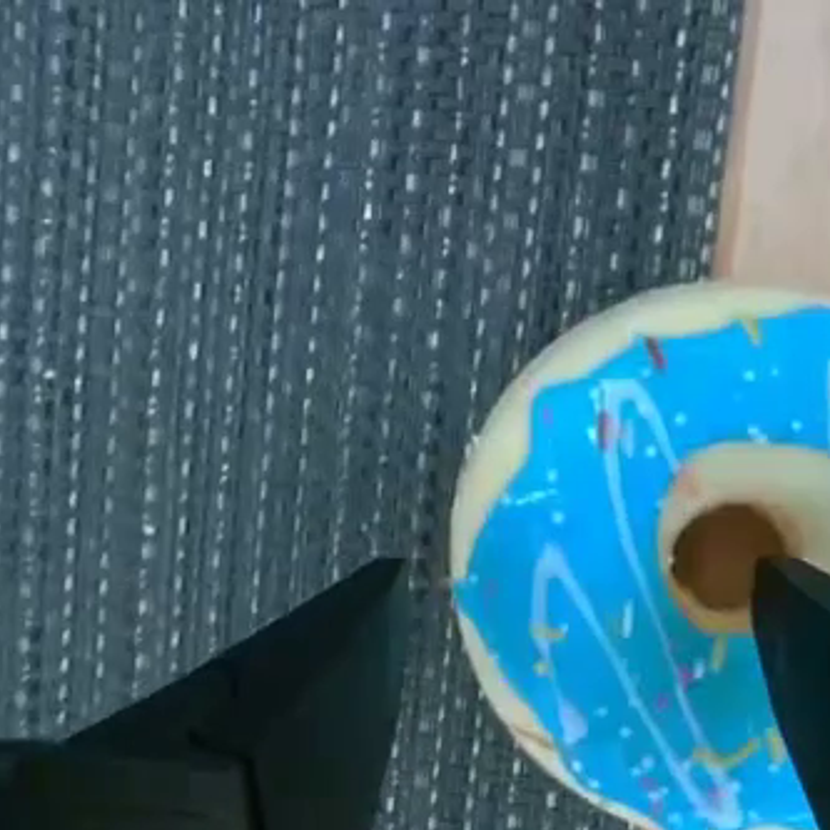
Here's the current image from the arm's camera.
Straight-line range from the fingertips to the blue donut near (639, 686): 0.013 m.
